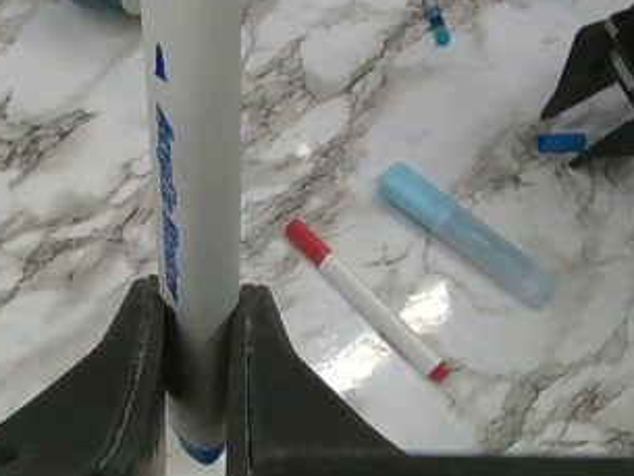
### How far does the camera sit from point <427, 439>?
442 millimetres from the camera.

### From the camera's point of view, is point <574, 279> more than 900 millimetres away? Return a boolean.
false

### the depth at point <466, 289>?
I'd say 488 millimetres.

### Please tell me the depth of point <75, 233> as seen from the camera.
Close to 462 millimetres.

### How much distance separates the camera from point <466, 250>?
I'd say 490 millimetres.

### Where along the depth axis is point <352, 86>, counting from the camera?
Point <352, 86> sits about 546 millimetres away.

### I'm wondering how far point <574, 279> is from point <466, 289>.
Best guess: 69 millimetres.

